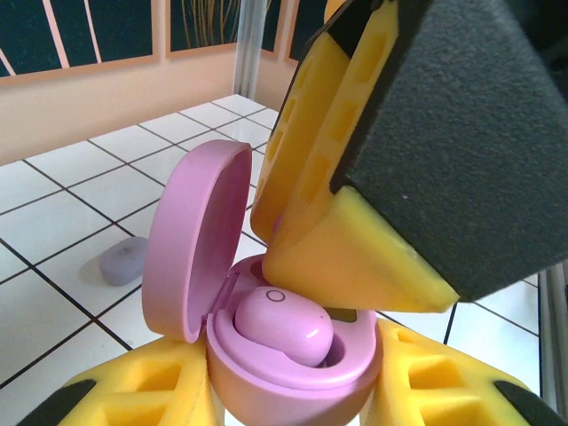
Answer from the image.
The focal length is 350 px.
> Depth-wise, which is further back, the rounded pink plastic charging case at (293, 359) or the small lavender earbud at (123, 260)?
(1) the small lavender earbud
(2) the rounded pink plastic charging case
(1) the small lavender earbud
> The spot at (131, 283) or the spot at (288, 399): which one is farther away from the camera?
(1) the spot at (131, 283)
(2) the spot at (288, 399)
(1) the spot at (131, 283)
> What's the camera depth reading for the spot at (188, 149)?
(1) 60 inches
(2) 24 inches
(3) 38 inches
(2) 24 inches
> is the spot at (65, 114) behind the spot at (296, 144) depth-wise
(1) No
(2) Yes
(2) Yes
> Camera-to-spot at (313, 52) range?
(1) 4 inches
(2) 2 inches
(1) 4 inches
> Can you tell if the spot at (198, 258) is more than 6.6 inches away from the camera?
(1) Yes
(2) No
(2) No
